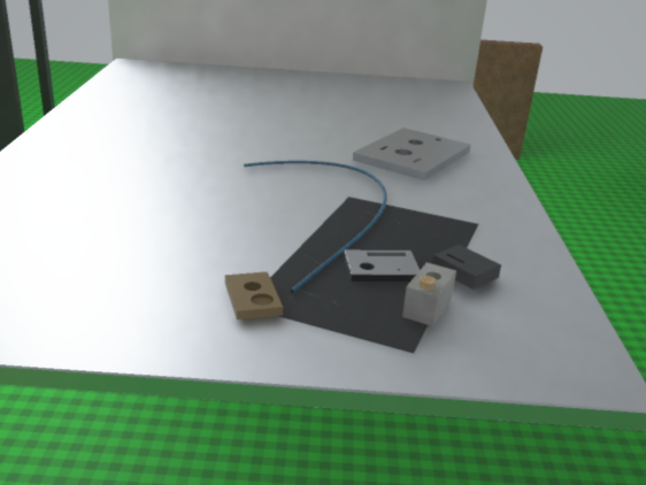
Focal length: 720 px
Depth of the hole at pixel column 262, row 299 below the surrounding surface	0.6 centimetres
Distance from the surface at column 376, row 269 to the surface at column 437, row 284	11.5 centimetres
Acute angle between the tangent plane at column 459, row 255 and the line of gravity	89 degrees
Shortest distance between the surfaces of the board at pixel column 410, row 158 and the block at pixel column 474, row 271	29.9 centimetres
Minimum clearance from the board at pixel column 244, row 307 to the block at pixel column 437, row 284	14.9 centimetres
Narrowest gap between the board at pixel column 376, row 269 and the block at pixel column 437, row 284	2.6 centimetres
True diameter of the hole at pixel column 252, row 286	2.3 centimetres
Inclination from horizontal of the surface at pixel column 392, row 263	0 degrees
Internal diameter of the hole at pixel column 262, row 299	2.9 centimetres
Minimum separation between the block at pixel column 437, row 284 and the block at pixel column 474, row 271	4.6 centimetres
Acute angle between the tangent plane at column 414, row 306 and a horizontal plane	90 degrees
